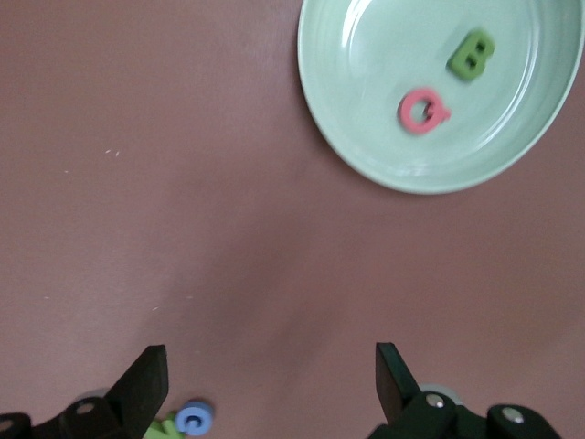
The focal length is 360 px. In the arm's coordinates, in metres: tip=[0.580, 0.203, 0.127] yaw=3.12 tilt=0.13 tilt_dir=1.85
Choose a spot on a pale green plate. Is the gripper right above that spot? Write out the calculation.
Pale green plate: at (366, 50)
Spot straight below the gripper: (273, 254)
Error right in the image ≈ 0.073 m
Error up in the image ≈ 0.155 m
Image right, in the arm's axes = (cos(yaw), sin(yaw)) = (cos(3.12), sin(3.12)) = (-1.000, 0.022)
Image up, in the arm's axes = (-sin(yaw), cos(yaw)) = (-0.022, -1.000)
Move = error right · image right + error up · image up = 0.073 · (-1.000, 0.022) + 0.155 · (-0.022, -1.000) = (-0.076, -0.153) m
Goal = tip + move = (0.580, 0.203) + (-0.076, -0.153) = (0.504, 0.050) m
Distance to move = √((-0.076)² + (-0.153)²) = 0.171 m
Lined up (within 0.02 m)? 0.171 ≥ 0.02, so no
